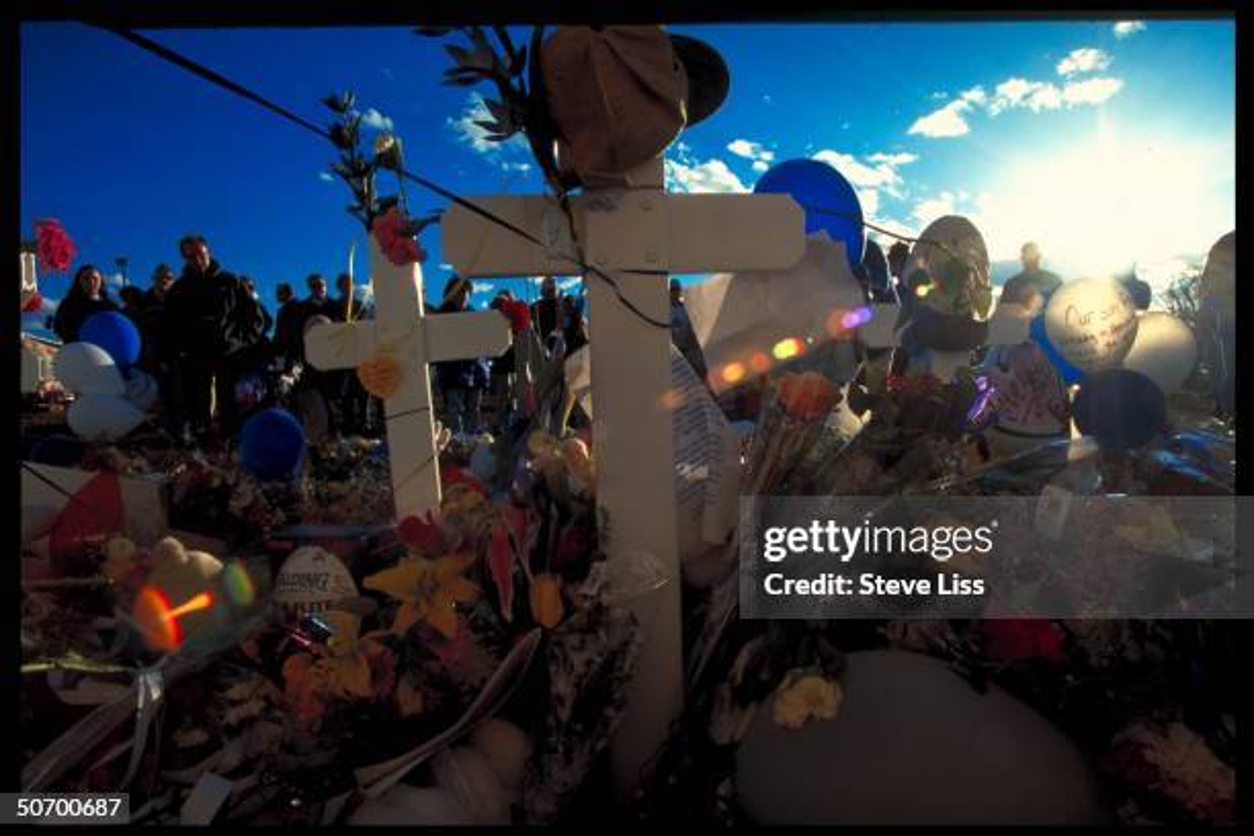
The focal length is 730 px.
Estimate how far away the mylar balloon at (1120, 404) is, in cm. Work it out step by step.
Endpoints: (1073, 409), (1167, 409)
Real size ≈ 27.8 cm
Size in the image = 1167 − 1073 = 94 px
Depth = focal length × real size ÷ size in the image = 730 × 27.8 ÷ 94 = 215.9 cm
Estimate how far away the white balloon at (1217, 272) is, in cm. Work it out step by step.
Endpoints: (1226, 232), (1224, 305)
Real size ≈ 24.7 cm
Size in the image = √((1226 − 1224)² + (305 − 232)²) = 73 px
Depth = focal length × real size ÷ size in the image = 730 × 24.7 ÷ 73 = 247.0 cm
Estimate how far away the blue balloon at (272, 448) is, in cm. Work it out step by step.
Endpoints: (272, 407), (272, 481)
Real size ≈ 31.3 cm
Size in the image = 481 − 407 = 74 px
Depth = focal length × real size ÷ size in the image = 730 × 31.3 ÷ 74 = 308.8 cm
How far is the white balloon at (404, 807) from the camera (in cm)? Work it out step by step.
Endpoints: (350, 817), (473, 817)
Real size ≈ 22.3 cm
Size in the image = 473 − 350 = 123 px
Depth = focal length × real size ÷ size in the image = 730 × 22.3 ÷ 123 = 132.3 cm
